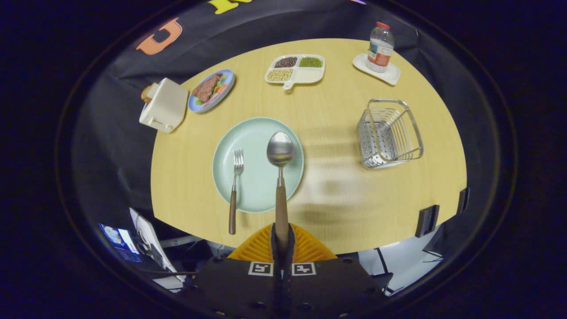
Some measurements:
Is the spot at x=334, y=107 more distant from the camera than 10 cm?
yes
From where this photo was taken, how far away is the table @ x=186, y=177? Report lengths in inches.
Roughly 13.7 in.
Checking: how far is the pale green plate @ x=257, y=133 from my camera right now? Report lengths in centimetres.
Close to 29.9 cm.
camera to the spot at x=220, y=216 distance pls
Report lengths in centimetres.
I'd estimate 28.8 cm.
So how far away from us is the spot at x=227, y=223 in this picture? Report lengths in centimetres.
Looks like 28.0 cm.
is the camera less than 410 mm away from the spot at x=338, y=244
yes
